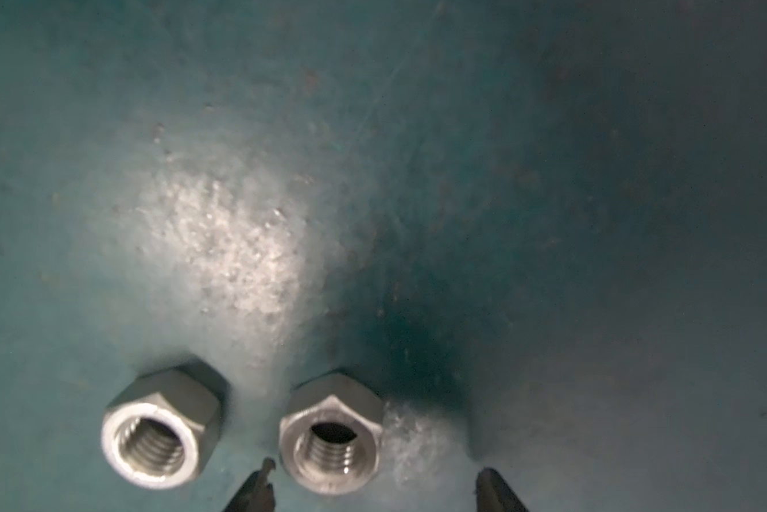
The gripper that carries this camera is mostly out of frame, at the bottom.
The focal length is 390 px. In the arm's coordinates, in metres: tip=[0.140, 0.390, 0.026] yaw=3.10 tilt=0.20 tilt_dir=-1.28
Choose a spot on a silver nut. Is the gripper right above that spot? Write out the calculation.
Silver nut: at (329, 428)
Going straight down, the gripper lands at: (368, 482)
Offset right in the image: about -0.010 m
Offset up in the image: about 0.009 m
Image right, in the arm's axes = (cos(yaw), sin(yaw)) = (cos(3.10), sin(3.10)) = (-0.999, 0.042)
Image up, in the arm's axes = (-sin(yaw), cos(yaw)) = (-0.042, -0.999)
Move = offset right * image right + offset up * image up = -0.010 * (-0.999, 0.042) + 0.009 * (-0.042, -0.999) = (0.010, -0.009) m
Target = tip + move = (0.140, 0.390) + (0.010, -0.009) = (0.150, 0.381) m
Distance to move = sqrt(0.010^2 + (-0.009)^2) = 0.013 m
Lined up (within 0.02 m)? 0.013 < 0.02, so yes
